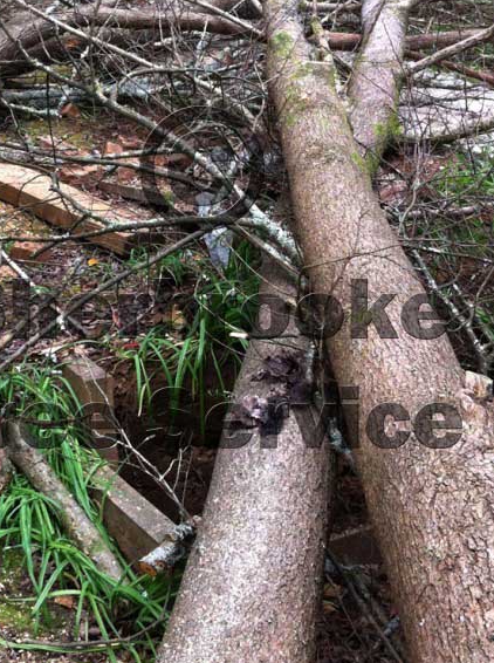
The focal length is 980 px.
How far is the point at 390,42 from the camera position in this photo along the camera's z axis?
413 cm

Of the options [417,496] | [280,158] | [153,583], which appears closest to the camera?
[417,496]

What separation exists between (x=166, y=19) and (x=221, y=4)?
49cm

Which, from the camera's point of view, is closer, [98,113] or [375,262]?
[375,262]

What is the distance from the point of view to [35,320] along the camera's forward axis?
136 inches

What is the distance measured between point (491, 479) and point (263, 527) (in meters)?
0.54

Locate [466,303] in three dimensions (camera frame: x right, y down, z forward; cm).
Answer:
(65, -8, 298)

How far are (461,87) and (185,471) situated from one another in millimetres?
2251

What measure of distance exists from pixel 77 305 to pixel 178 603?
129cm

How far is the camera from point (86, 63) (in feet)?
15.1

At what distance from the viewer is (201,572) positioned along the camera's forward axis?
84.2 inches

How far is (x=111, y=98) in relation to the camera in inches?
153

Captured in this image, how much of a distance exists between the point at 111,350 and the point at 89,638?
114cm

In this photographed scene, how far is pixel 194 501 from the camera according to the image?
3.29m

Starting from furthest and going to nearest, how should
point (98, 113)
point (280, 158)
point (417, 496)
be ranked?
point (98, 113) → point (280, 158) → point (417, 496)

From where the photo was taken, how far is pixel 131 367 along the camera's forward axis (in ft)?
10.8

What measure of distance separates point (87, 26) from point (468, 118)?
2.21m

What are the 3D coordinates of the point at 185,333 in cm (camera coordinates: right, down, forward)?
(-22, 1, 344)

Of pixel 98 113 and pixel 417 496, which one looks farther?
pixel 98 113

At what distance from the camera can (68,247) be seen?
13.3 ft

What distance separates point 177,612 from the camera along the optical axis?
6.83 feet

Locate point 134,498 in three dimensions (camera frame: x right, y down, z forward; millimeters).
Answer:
(-307, 450, 2687)

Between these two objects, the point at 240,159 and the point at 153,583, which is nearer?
the point at 153,583
